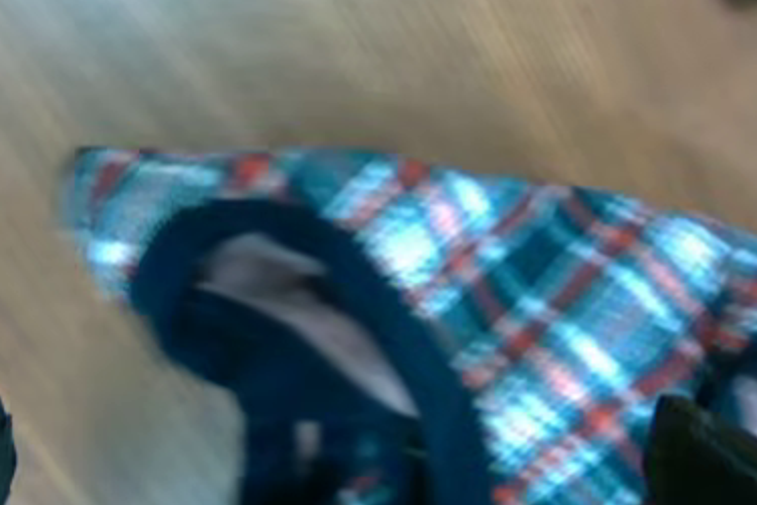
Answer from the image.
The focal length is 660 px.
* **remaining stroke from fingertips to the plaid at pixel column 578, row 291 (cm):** 10.5
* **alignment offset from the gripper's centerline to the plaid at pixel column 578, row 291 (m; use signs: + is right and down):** (0.079, 0.048)
